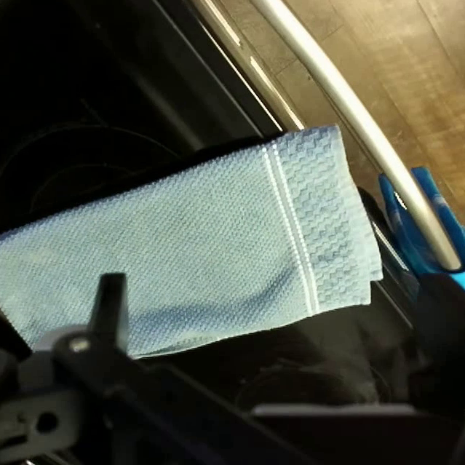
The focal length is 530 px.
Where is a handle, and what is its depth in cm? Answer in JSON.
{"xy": [277, 13], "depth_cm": 45.7}
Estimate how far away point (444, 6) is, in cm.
132.6
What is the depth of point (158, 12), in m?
0.414
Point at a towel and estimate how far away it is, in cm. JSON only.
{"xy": [239, 241], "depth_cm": 50.7}
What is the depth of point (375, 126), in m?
0.520
